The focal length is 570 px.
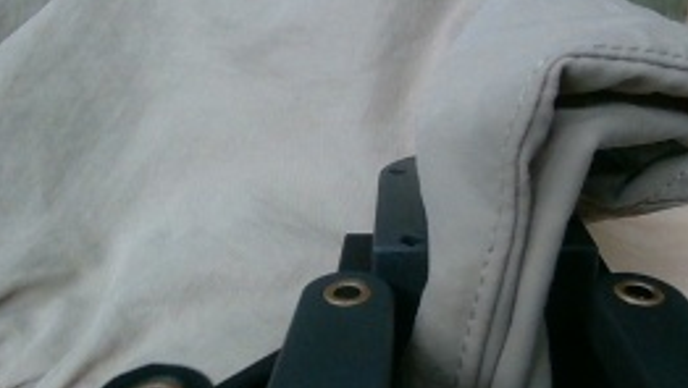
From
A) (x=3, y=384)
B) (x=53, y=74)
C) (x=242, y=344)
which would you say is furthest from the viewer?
(x=53, y=74)

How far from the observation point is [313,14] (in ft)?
0.460

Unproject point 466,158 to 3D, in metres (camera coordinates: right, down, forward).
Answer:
(0.015, -0.004, 0.070)

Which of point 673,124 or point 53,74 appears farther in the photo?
point 53,74

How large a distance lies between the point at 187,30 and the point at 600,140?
12.4 centimetres

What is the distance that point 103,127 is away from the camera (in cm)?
15.3

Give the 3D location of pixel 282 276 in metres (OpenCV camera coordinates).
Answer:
(-0.012, 0.017, 0.120)

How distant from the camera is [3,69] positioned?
0.154 meters

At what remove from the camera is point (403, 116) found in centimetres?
12.4

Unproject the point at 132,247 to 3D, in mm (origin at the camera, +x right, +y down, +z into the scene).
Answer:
(-49, 13, 141)

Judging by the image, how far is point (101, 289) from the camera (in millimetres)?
141

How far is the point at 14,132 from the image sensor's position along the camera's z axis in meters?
0.150

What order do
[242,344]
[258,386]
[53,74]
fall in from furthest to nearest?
[53,74], [242,344], [258,386]

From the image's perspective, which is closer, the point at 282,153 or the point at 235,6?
the point at 282,153

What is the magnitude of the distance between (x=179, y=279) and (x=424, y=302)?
7.3cm

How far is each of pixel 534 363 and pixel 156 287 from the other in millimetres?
88

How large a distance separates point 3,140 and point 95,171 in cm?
2.3

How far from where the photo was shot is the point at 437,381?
6.9 cm

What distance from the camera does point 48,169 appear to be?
5.87 inches

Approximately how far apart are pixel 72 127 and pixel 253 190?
0.054 m

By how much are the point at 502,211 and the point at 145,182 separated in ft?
0.351

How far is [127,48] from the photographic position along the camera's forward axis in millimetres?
157
